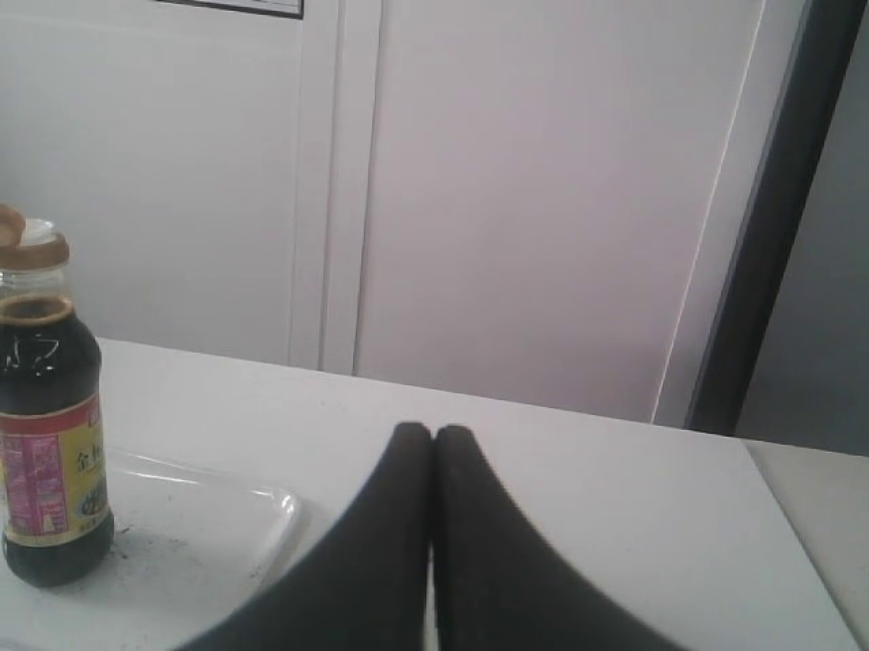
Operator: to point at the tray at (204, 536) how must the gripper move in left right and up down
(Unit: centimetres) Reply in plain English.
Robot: The planar move that aligns the end effector with the tray is 16.3cm to the left and 26.5cm down.
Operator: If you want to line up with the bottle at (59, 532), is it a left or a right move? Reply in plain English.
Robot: Measured against the claw, the bottle lies left.
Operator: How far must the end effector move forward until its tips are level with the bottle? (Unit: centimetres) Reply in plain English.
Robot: Ignoring sideways offset, the bottle is ahead of the fingertips along the gripper's pointing direction by 24.5cm.
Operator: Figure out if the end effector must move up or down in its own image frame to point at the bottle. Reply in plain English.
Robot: To line up on the bottle, the camera view shows the gripper should go down.
